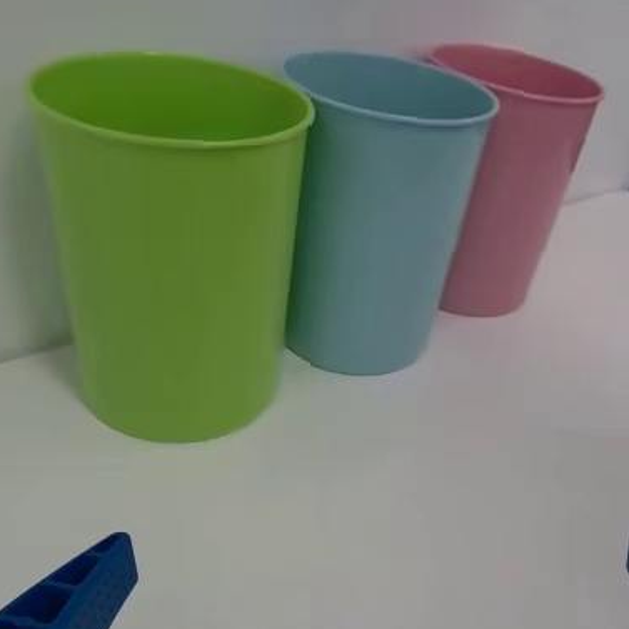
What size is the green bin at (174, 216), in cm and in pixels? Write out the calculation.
Physical size: about 26.6 cm
Edge pixels: (171, 55), (171, 439)
Apparent size = 439 - 55 = 384 px
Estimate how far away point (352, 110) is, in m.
0.42
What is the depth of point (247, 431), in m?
0.49
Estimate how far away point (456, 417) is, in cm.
53.8
